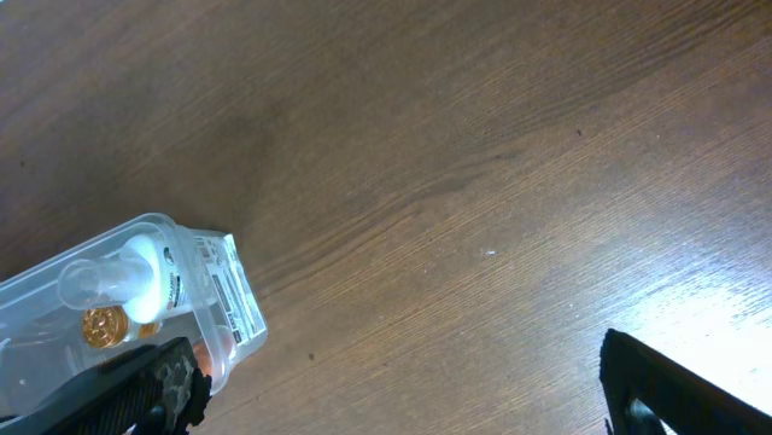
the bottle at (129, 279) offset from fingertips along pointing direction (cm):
14.0
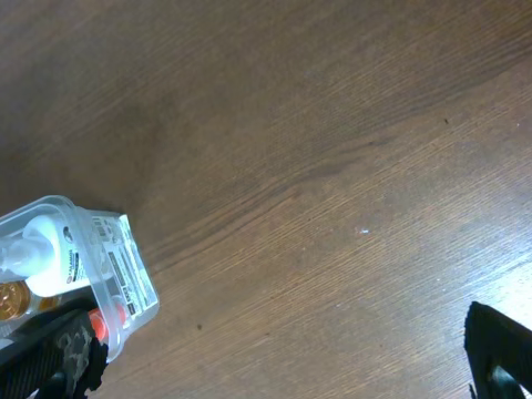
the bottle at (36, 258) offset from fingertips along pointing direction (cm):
14.1
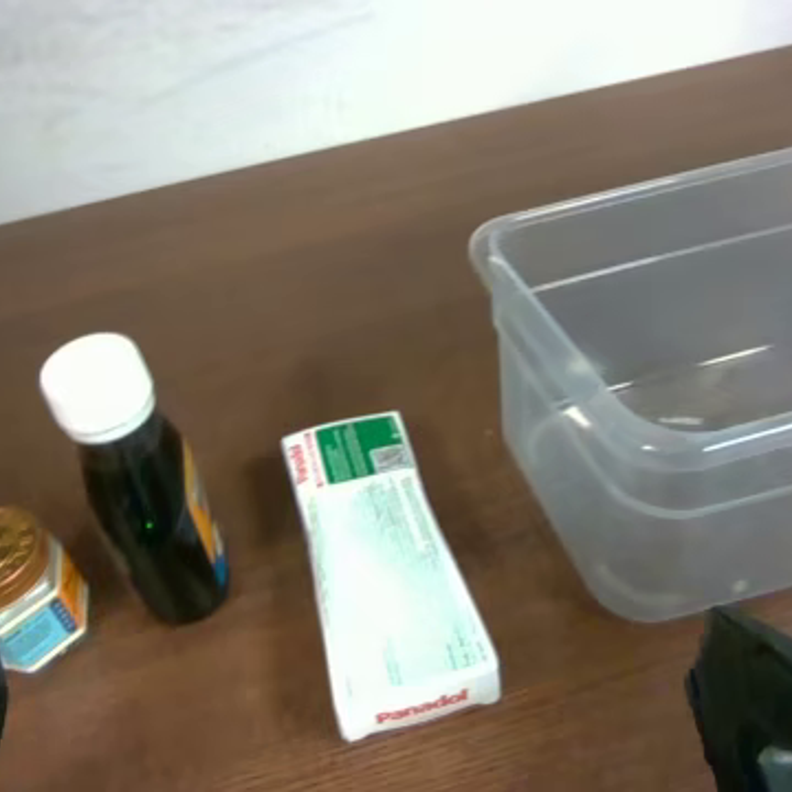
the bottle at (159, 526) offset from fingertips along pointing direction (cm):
12.2
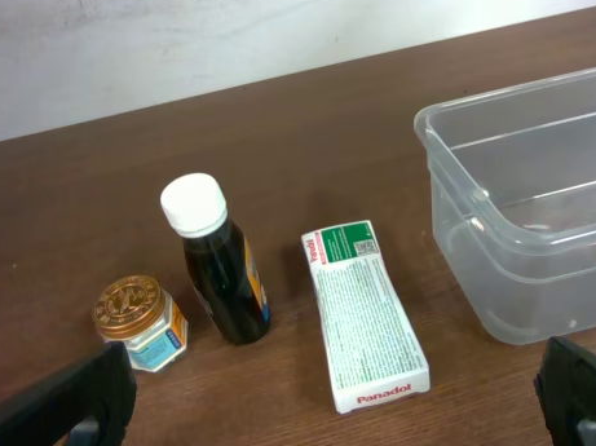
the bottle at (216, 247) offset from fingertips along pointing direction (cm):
12.0
